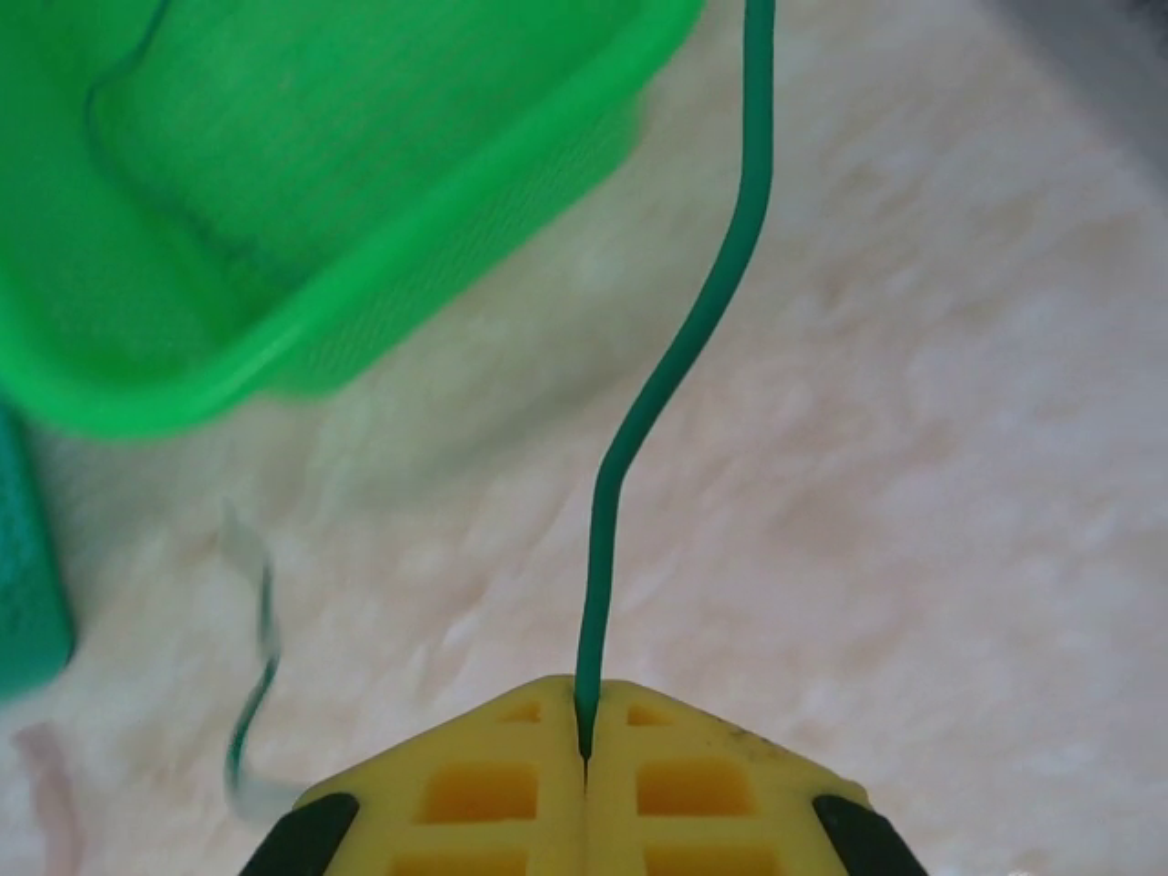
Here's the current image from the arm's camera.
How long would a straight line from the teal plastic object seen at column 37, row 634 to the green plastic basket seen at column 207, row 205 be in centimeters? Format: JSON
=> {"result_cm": 19.8}
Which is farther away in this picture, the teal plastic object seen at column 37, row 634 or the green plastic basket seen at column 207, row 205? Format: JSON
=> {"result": "green plastic basket"}
